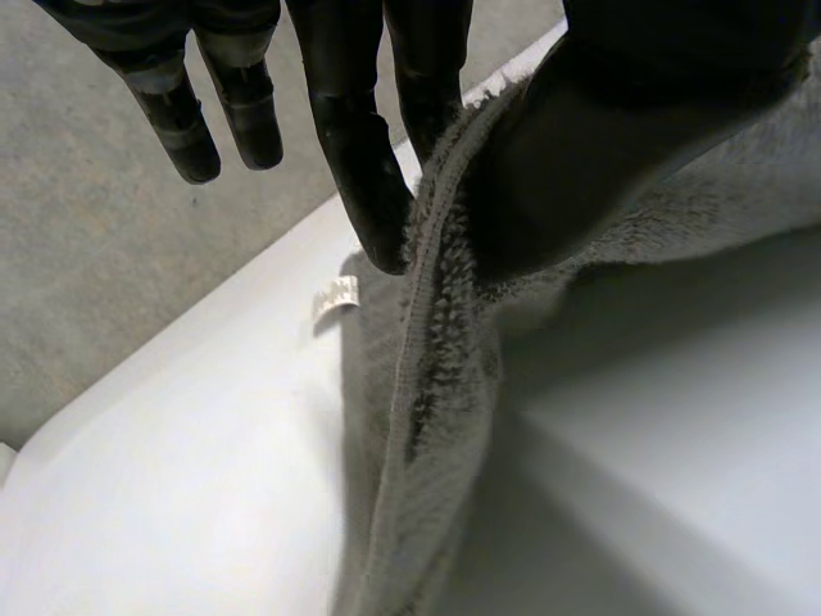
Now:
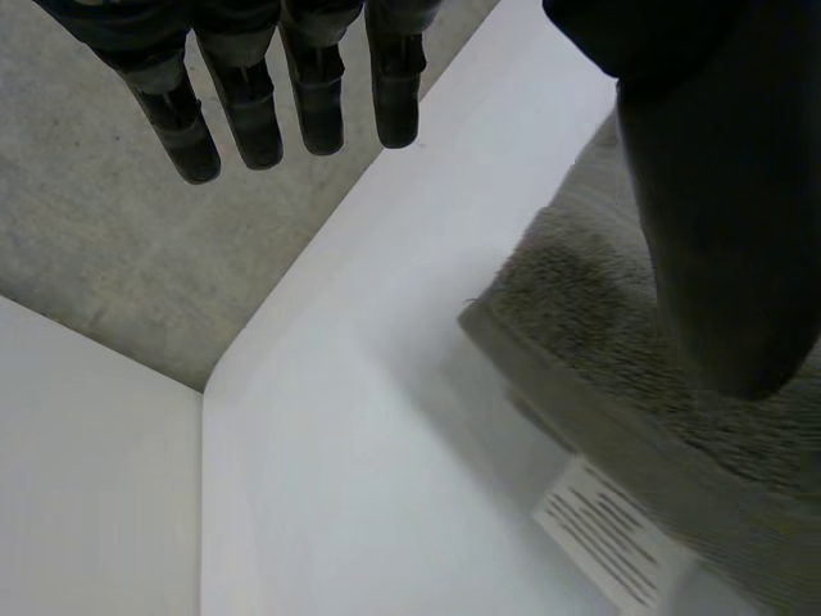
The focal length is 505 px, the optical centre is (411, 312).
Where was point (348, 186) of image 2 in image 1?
[215, 283]
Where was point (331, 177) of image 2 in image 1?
[201, 274]
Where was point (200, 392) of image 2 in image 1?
[16, 449]
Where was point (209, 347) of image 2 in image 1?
[41, 406]
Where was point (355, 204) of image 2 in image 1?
[213, 302]
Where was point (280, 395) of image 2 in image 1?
[82, 468]
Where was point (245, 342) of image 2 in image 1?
[78, 407]
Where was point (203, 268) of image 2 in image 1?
[54, 331]
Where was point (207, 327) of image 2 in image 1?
[43, 387]
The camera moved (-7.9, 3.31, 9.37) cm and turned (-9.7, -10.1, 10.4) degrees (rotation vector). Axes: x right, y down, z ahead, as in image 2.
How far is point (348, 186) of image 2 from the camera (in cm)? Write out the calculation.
In image 1: (215, 283)
Lens distortion: small
With the camera's turn undone = (215, 283) rotated by (9.7, 10.1, -10.4) degrees = (299, 227)
Disparity in x = 299 - 348 = -49 px
Pixels from centre = 299 - 411 = -112 px
Depth = (focal length * move right - pixels from centre * move ahead) / disparity = (505 * (-7.9) - (-112) * 9.37) / (-49) = (-3989.5 - (-1049.44)) / (-49) = -2940.06 / (-49) = 60.0 cm
